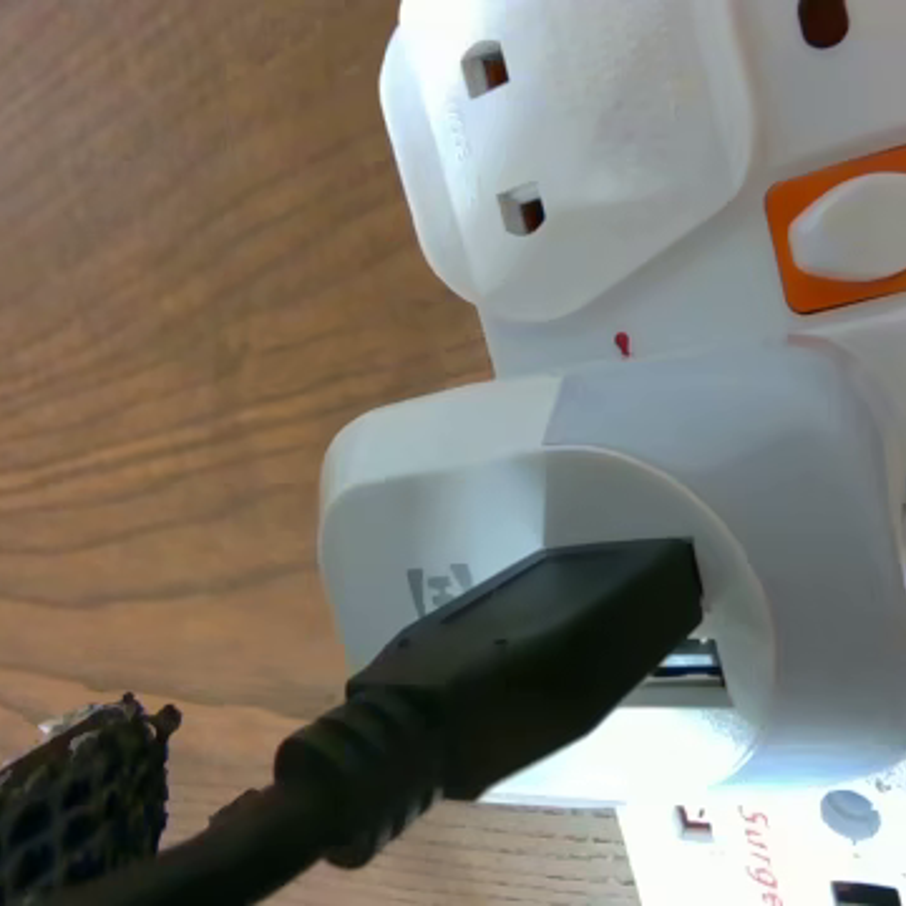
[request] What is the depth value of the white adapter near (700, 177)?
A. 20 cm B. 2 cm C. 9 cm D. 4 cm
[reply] C. 9 cm
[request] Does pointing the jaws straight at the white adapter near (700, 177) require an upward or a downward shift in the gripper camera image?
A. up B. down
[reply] A. up
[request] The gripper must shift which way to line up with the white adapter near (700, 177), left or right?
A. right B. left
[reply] A. right
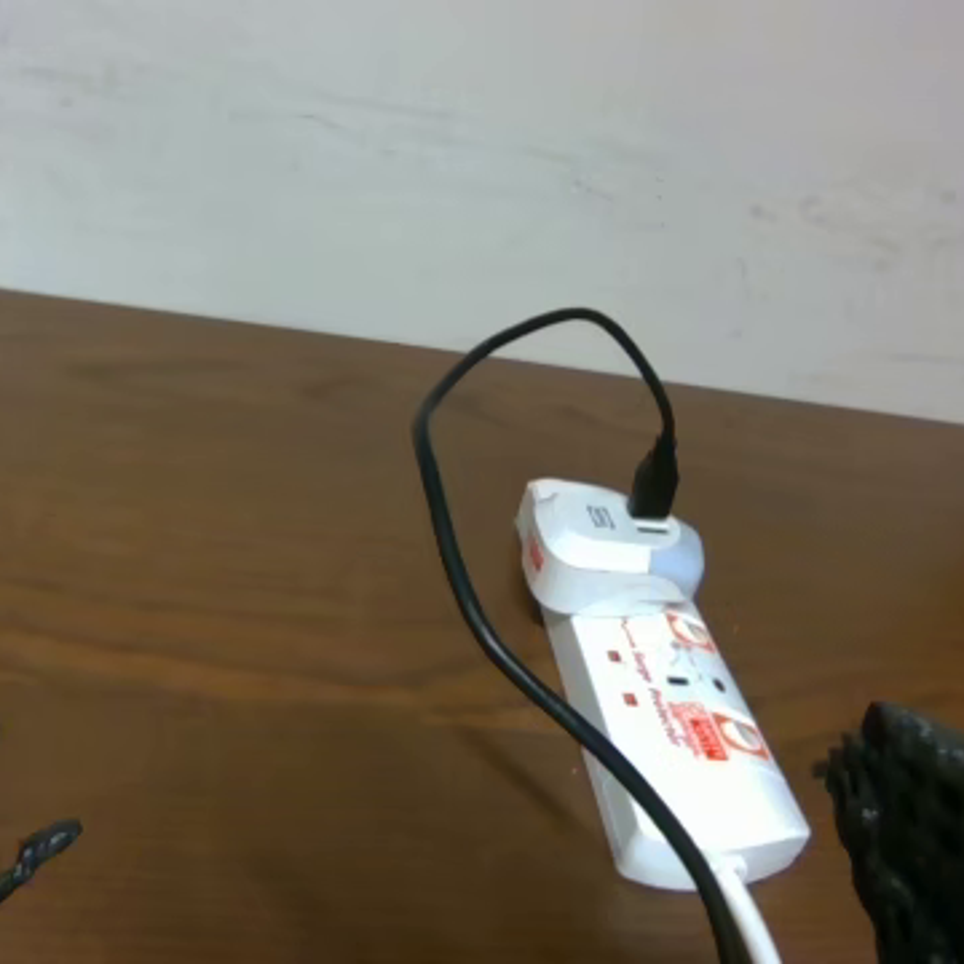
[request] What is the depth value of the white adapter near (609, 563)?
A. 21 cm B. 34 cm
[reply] B. 34 cm
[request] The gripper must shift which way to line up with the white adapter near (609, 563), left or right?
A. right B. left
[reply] A. right
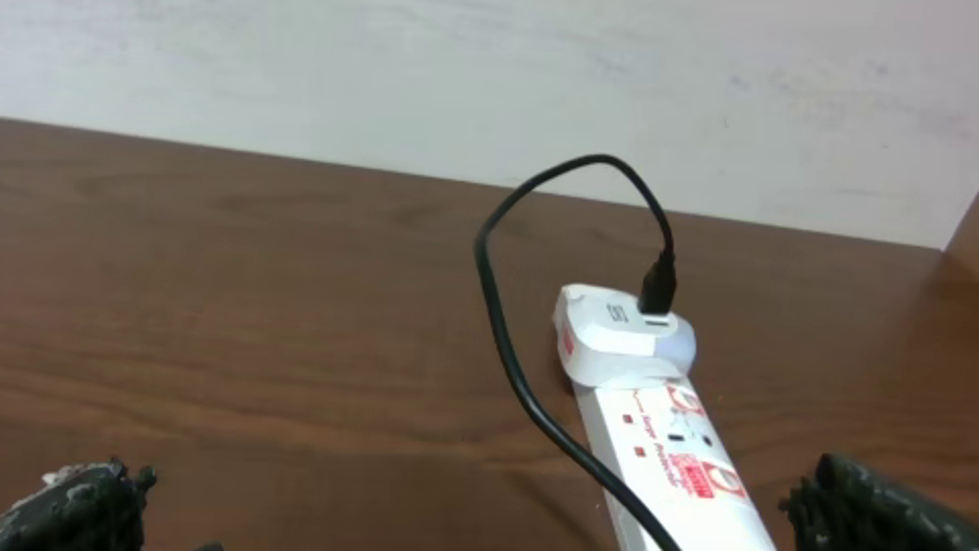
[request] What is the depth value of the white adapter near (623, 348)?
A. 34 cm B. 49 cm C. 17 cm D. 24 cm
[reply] A. 34 cm
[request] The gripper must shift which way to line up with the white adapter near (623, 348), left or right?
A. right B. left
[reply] A. right
